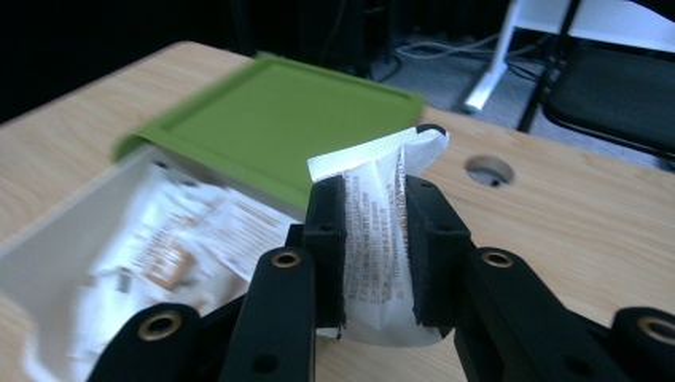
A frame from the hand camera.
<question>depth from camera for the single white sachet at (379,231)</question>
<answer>The camera is 85 mm from the single white sachet at (379,231).</answer>
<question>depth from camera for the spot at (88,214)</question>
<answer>The camera is 192 mm from the spot at (88,214).</answer>
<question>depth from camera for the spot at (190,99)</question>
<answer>The camera is 229 mm from the spot at (190,99).</answer>
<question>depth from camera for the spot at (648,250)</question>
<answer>The camera is 287 mm from the spot at (648,250).</answer>
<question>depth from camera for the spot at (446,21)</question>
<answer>The camera is 2072 mm from the spot at (446,21).</answer>
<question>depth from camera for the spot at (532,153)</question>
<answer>The camera is 377 mm from the spot at (532,153).</answer>
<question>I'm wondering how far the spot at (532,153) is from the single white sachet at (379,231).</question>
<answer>It's about 360 mm.</answer>
